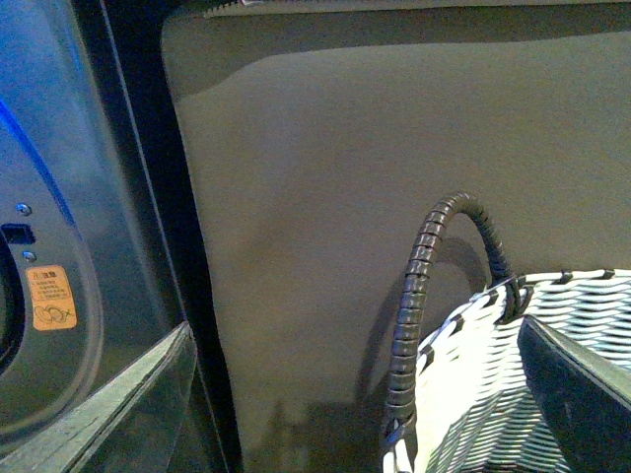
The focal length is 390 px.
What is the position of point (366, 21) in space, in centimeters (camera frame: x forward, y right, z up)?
(21.0, 2.7, 11.9)

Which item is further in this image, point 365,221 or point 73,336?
point 73,336

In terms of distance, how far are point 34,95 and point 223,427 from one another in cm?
32.5

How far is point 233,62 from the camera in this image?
0.734ft

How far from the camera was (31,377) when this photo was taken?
13.45 inches

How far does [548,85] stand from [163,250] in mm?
270

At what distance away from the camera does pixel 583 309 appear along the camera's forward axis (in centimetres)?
28.5

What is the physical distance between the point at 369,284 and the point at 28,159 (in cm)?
23.7

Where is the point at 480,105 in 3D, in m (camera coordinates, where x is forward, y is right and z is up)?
(0.227, 0.096, 0.079)

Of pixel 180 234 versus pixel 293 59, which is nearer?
pixel 293 59

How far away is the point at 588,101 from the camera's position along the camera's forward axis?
22.3 centimetres

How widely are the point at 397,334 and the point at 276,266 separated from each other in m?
0.142

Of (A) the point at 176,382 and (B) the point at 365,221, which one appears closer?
(A) the point at 176,382

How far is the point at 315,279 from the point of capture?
0.291 meters

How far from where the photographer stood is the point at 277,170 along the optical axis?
253mm

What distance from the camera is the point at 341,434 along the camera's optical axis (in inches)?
14.38

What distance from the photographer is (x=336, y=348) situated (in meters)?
0.320
